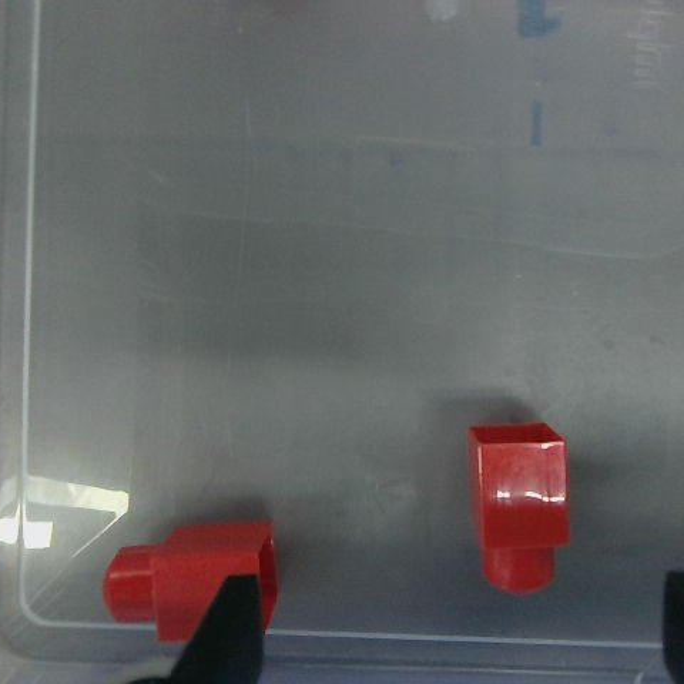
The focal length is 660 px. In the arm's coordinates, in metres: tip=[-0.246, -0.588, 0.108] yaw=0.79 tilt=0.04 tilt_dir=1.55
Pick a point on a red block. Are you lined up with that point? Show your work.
Red block: at (519, 462)
Going straight down, the gripper lands at: (438, 468)
Gap right in the image ~ 0.026 m
Gap up in the image ~ 0.011 m
Image right, in the arm's axes = (cos(yaw), sin(yaw)) = (cos(0.79), sin(0.79)) = (0.704, 0.710)
Image up, in the arm's axes = (-sin(yaw), cos(yaw)) = (-0.710, 0.704)
Move = gap right * image right + gap up * image up = 0.026 * (0.704, 0.710) + 0.011 * (-0.710, 0.704) = (0.010, 0.026) m
New position = tip + move = (-0.246, -0.588) + (0.010, 0.026) = (-0.236, -0.562) m
Distance to move = sqrt(0.010**2 + 0.026**2) = 0.028 m
Lined up (within 0.02 m)? 0.028 >= 0.02, so no
